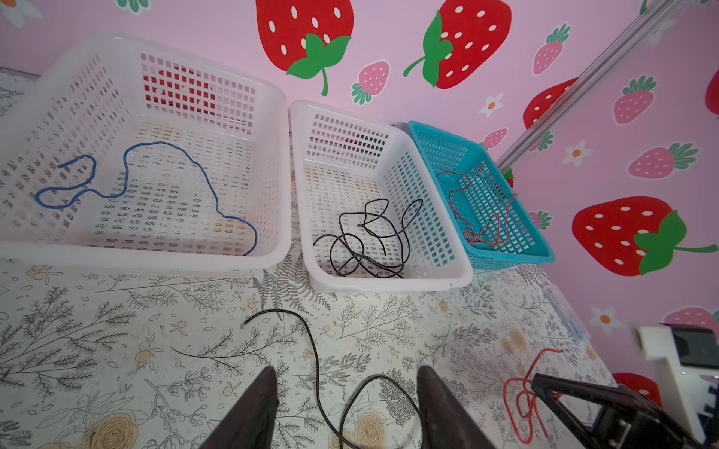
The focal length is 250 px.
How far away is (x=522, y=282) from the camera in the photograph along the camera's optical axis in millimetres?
603

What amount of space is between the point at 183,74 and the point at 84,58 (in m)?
0.12

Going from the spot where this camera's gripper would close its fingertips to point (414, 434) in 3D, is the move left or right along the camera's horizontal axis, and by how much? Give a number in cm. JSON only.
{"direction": "right", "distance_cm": 8.6}

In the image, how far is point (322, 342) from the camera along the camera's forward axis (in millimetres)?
345

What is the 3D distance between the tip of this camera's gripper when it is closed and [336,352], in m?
0.27

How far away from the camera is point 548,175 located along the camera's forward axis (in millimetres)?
731

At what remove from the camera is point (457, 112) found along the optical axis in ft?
2.16

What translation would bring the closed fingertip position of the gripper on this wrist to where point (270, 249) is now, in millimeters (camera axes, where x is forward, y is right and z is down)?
(197, -90, -36)

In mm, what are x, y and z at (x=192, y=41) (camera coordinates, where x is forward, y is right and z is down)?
(425, -265, -308)

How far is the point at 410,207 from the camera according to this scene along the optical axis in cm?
49.9

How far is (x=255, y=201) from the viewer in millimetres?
411

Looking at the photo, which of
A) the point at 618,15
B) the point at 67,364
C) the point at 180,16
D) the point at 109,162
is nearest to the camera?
the point at 67,364

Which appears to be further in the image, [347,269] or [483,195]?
[483,195]

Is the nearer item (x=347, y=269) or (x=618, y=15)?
(x=347, y=269)

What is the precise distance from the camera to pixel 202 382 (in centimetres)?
27.3

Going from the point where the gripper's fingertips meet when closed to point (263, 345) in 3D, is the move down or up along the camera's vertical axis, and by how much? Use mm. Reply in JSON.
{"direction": "down", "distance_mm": 77}

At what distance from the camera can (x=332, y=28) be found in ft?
1.50

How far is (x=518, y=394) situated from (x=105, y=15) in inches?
34.05

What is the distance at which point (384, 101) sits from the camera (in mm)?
588

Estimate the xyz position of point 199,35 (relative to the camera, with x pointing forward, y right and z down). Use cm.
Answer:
(42.2, -25.1, -31.5)

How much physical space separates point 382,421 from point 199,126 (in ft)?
1.74

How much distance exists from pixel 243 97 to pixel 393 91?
32.5 centimetres

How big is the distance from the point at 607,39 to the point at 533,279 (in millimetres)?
550

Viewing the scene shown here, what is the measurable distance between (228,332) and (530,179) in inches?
35.08

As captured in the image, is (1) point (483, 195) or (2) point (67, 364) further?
(1) point (483, 195)

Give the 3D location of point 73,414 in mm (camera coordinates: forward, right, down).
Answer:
(225, -248, 150)

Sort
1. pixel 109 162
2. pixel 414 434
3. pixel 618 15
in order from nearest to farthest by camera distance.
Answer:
pixel 414 434
pixel 109 162
pixel 618 15
